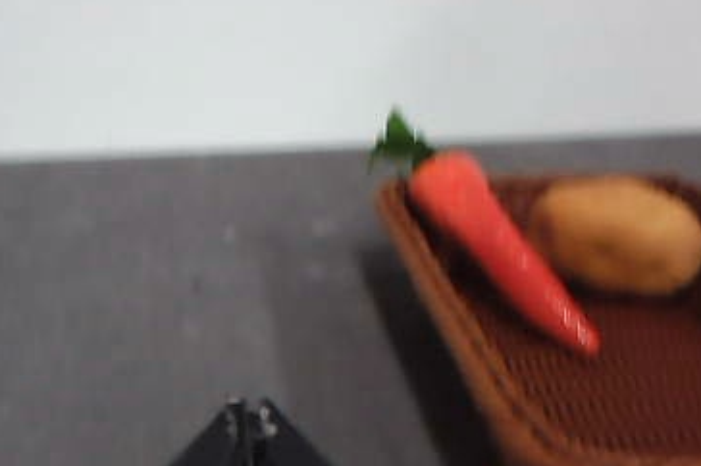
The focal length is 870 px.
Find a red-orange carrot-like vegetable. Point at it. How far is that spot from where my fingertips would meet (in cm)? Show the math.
Where the fingertips would meet: pixel (249, 429), depth: about 13.3 cm
Red-orange carrot-like vegetable: pixel (505, 241), depth: about 44.7 cm
Ahead = object depth - fingertip depth = 44.7 - 13.3 = 31.4 cm
Right of the fingertips: about 13.1 cm
Down from the fingertips: about -3.3 cm
Distance = sqrt(ahead^2 + right^2 + down^2) = sqrt(31.4^2 + 13.1^2 + (-3.3)^2) = 34.2 cm
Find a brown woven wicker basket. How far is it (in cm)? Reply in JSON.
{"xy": [623, 426], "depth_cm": 37.3}
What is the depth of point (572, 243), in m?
0.46
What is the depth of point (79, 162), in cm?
72.8
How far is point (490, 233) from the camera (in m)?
0.45
